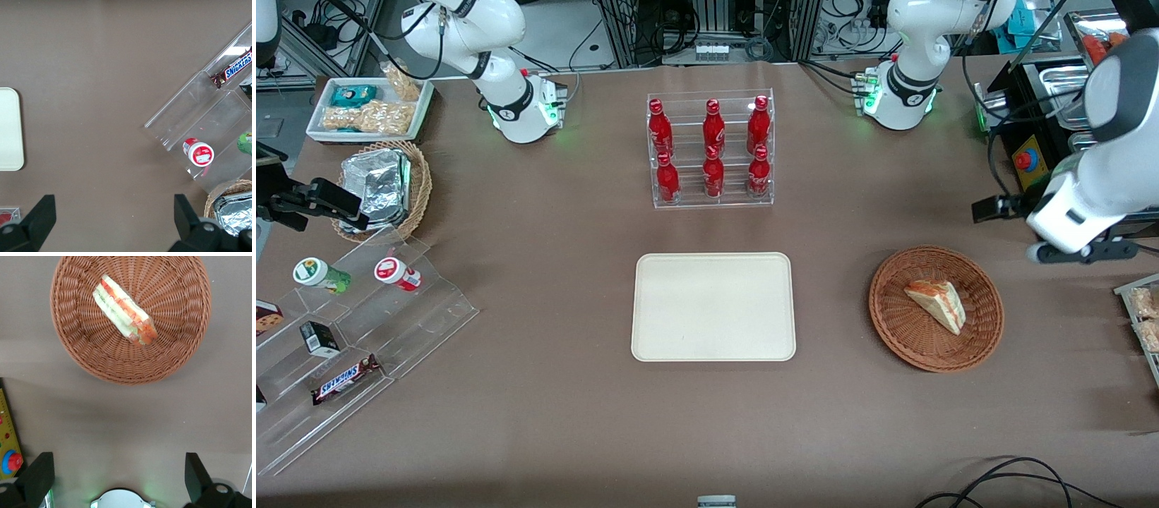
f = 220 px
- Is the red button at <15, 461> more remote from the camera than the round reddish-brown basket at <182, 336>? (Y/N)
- Y
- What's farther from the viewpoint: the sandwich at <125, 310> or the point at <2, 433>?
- the point at <2, 433>
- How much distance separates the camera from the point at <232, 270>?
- 16.4 in
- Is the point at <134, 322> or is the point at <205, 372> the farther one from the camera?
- the point at <205, 372>
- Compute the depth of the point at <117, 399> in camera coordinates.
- 21.8 in
